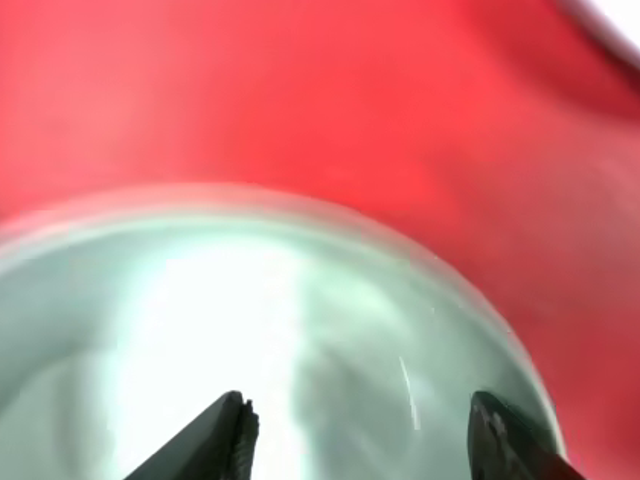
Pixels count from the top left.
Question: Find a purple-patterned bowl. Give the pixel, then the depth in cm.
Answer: I'd need a view that shows the purple-patterned bowl, and this one doesn't.

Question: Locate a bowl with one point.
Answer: (255, 346)

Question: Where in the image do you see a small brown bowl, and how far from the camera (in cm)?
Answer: This image doesn't seem to have a small brown bowl in it.

